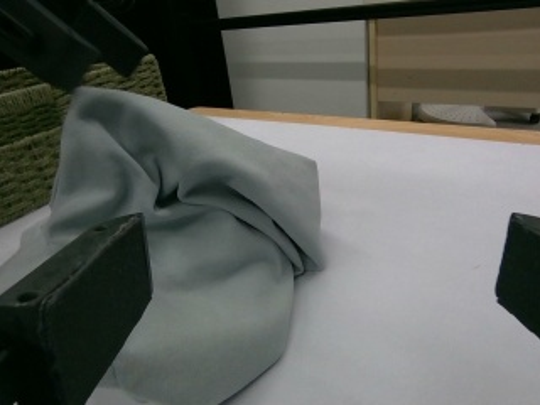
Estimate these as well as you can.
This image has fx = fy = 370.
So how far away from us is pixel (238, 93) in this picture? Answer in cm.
Maybe 186.4 cm.

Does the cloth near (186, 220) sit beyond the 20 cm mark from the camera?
yes

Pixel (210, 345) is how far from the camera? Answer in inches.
Estimated at 7.7 in.

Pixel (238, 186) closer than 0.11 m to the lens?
no

